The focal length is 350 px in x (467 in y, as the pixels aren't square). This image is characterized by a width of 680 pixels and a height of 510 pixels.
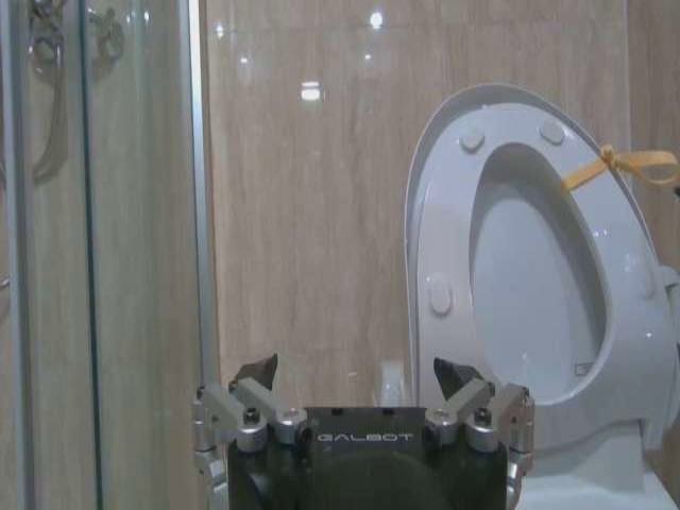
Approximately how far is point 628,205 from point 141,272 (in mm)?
751

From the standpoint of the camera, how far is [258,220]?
80.2 centimetres

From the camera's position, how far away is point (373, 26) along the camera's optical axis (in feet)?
2.749

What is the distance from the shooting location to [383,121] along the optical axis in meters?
0.831

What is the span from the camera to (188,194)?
714 mm

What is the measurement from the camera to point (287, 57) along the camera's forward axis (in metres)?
0.825

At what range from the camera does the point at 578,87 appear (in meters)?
0.858

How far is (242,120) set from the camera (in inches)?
32.11

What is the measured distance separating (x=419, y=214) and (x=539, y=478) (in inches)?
13.55

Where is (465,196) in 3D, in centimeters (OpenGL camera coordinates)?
(19.4, 7.8, -52.8)

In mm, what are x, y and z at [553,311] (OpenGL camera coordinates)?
(352, -61, -562)

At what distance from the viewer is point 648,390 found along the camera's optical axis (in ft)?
1.569

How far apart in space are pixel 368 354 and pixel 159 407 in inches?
16.75

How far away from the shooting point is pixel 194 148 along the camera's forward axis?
2.439ft

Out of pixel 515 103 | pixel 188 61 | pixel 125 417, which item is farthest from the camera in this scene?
pixel 188 61

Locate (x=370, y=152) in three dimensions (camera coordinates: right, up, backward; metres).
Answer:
(0.070, 0.199, -0.824)

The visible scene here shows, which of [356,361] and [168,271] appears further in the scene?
[356,361]

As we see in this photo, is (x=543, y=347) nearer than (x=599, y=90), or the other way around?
(x=543, y=347)

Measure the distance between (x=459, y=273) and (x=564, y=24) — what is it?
2.332 ft

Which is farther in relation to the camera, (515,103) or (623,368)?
(515,103)

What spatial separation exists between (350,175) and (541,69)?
1.751 feet

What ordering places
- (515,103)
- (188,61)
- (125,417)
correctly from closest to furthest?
1. (125,417)
2. (515,103)
3. (188,61)

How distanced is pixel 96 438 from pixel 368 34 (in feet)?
2.637
